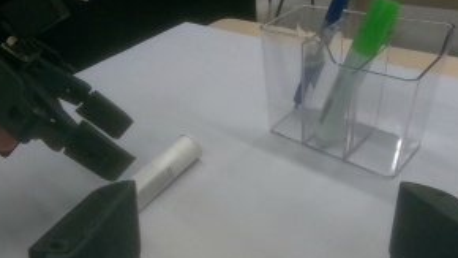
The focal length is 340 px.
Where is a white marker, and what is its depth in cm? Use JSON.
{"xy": [168, 170], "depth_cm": 29.1}
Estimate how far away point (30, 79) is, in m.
0.207
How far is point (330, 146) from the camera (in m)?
0.293
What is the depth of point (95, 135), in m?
0.214
